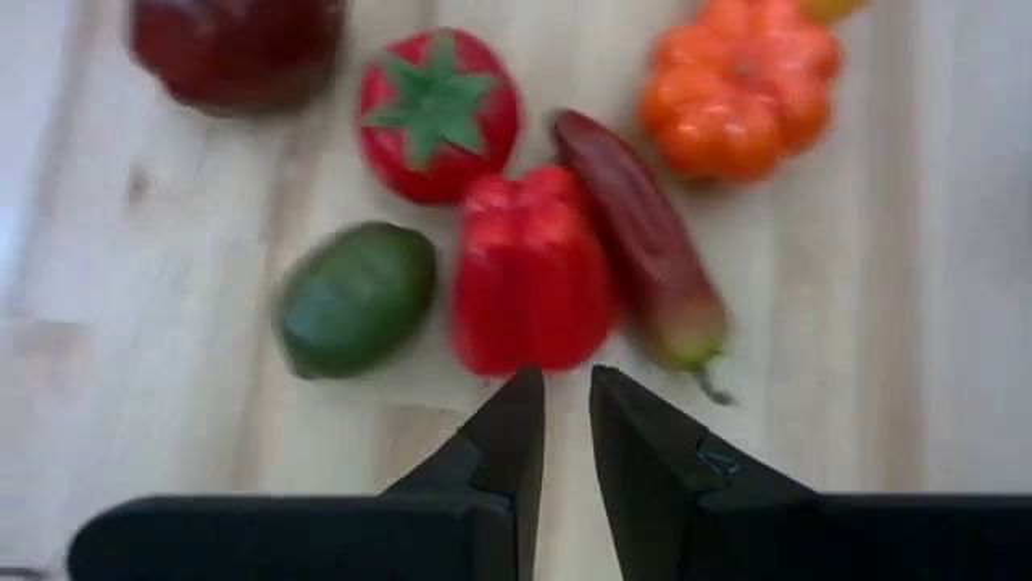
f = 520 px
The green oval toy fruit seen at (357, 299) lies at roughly 20cm from the camera.
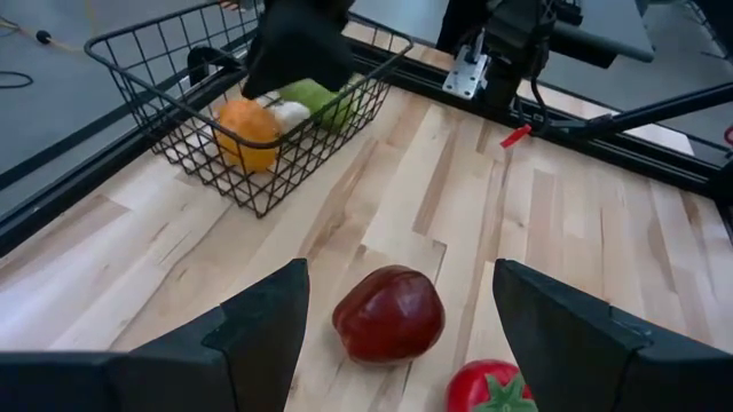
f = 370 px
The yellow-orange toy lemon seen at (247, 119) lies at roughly 40cm from the camera.
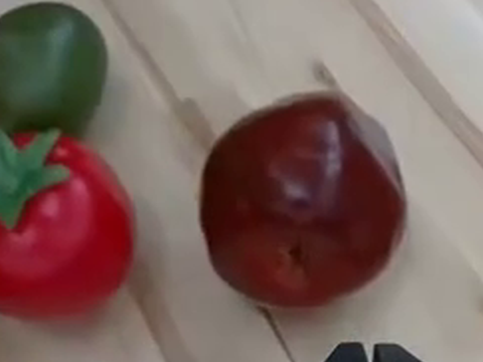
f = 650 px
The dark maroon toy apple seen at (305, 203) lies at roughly 21cm from the camera.
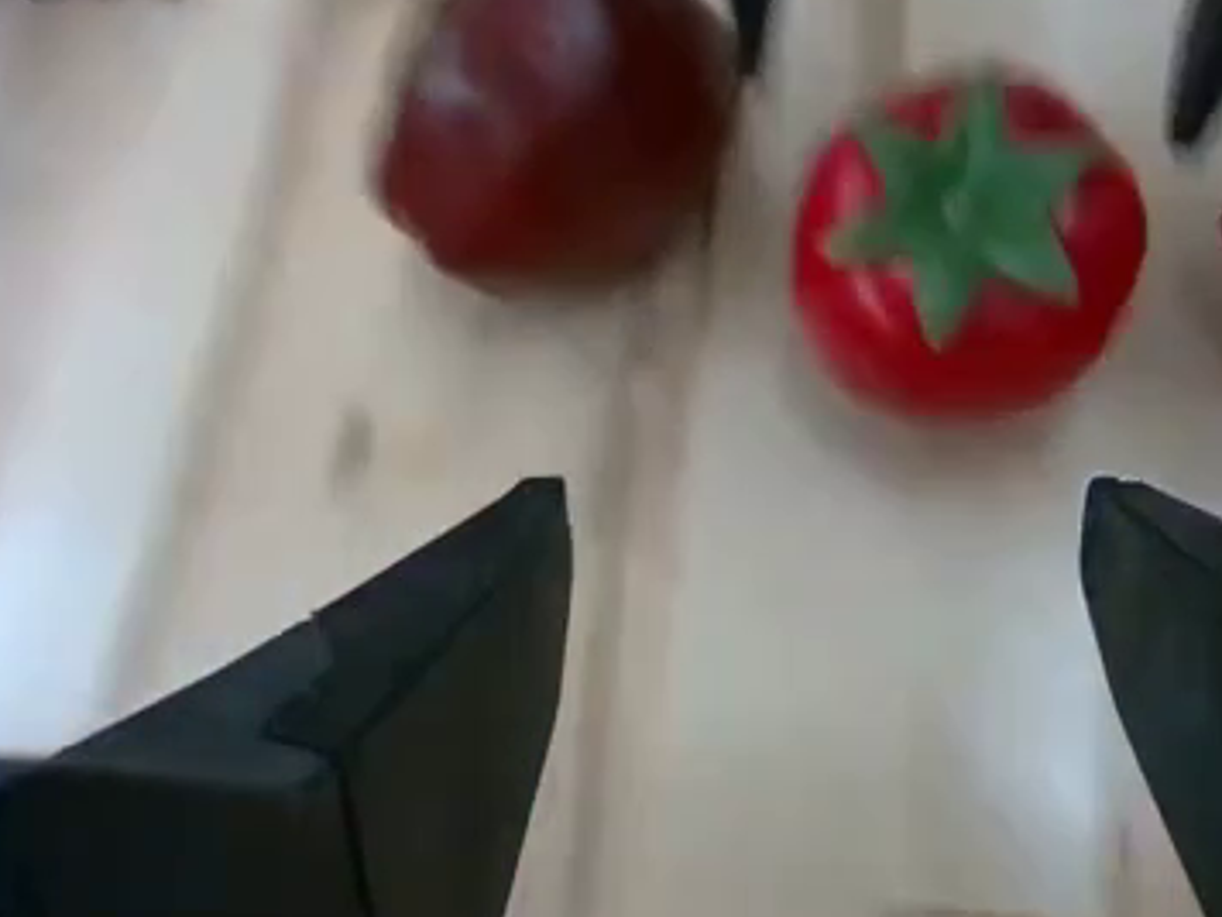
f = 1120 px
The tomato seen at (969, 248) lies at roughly 19cm from the camera.
